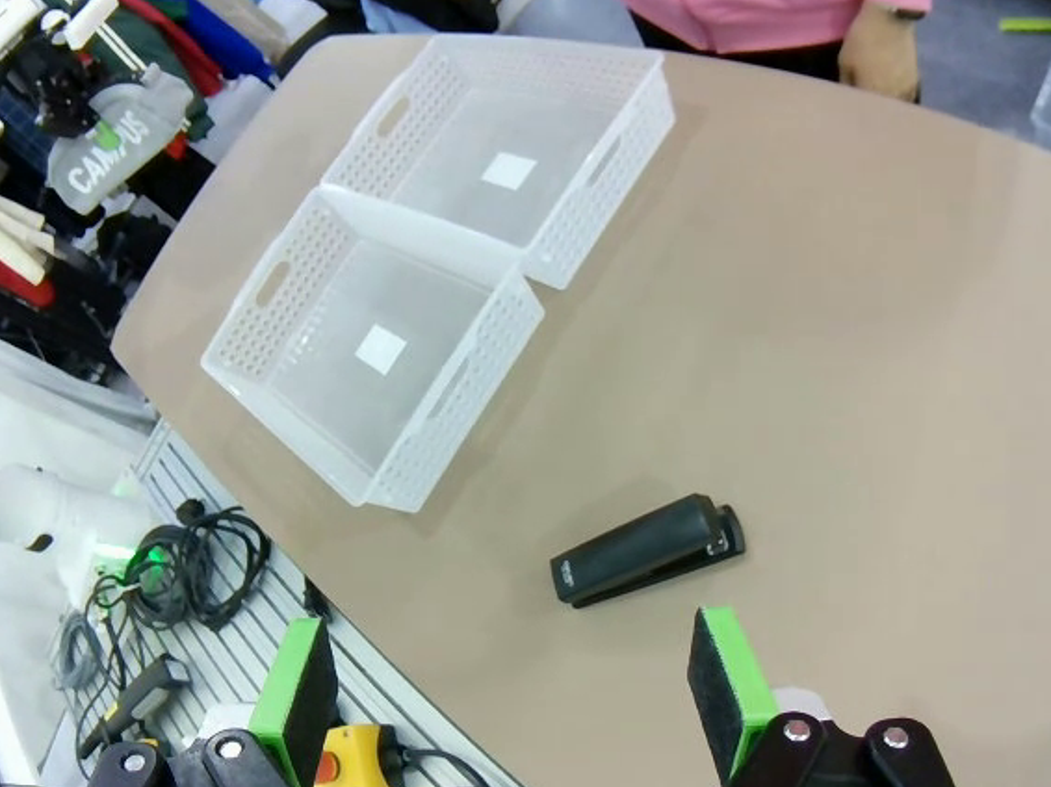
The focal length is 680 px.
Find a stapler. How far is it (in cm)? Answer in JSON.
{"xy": [650, 550], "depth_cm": 38.2}
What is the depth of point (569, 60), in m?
0.539
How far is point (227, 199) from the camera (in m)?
0.870
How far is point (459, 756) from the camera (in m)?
0.587
